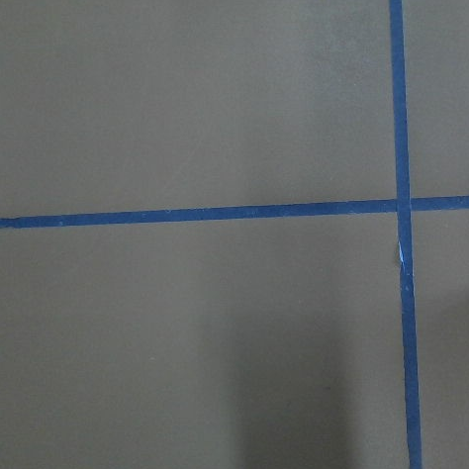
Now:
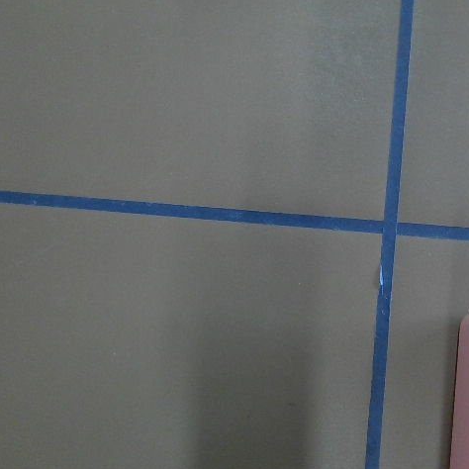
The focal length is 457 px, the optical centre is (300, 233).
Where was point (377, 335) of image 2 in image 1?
[404, 312]
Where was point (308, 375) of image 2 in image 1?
[340, 358]
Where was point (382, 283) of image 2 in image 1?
[402, 260]
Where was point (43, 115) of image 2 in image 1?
[59, 140]
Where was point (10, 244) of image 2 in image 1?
[43, 266]
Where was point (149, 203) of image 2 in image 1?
[169, 210]
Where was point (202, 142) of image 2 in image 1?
[211, 146]
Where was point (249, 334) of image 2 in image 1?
[279, 325]
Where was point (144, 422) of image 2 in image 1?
[189, 420]
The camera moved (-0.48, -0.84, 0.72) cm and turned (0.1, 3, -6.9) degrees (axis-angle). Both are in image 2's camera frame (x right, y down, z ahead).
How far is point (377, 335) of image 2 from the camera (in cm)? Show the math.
Match in image 1: (404, 312)
Lens distortion: small
Corrected for the turn = (404, 312) rotated by (-0.1, -3, 6.9) degrees = (369, 322)
Shift in y = 322 - 335 = -13 px
Pixels from centre = 322 - 233 = 89 px
Depth = (focal length × move down - pixels from centre × move ahead) / shift = (457 × (-0.84) - 89 × 0.72) / (-13) = (-383.88 - 64.08) / (-13) = -447.96 / (-13) = 34.5 cm
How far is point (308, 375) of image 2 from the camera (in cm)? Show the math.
Match in image 1: (340, 358)
Lens distortion: small
Corrected for the turn = (340, 358) rotated by (-0.1, -3, 6.9) degrees = (301, 361)
Shift in y = 361 - 375 = -14 px
Pixels from centre = 361 - 233 = 128 px
Depth = (focal length × move down - pixels from centre × move ahead) / shift = (457 × (-0.84) - 128 × 0.72) / (-14) = (-383.88 - 92.16) / (-14) = -476.04 / (-14) = 34.0 cm
